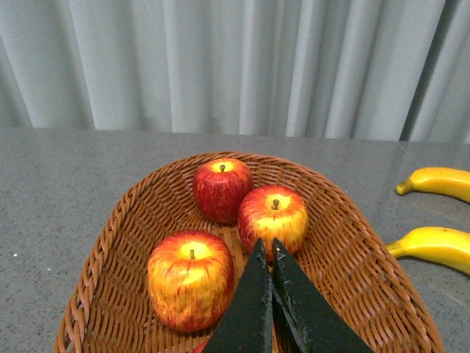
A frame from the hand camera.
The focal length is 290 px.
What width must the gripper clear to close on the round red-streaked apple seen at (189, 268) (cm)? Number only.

6.4

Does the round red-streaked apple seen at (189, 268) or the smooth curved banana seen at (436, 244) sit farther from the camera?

smooth curved banana

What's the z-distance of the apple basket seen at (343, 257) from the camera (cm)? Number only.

27.4

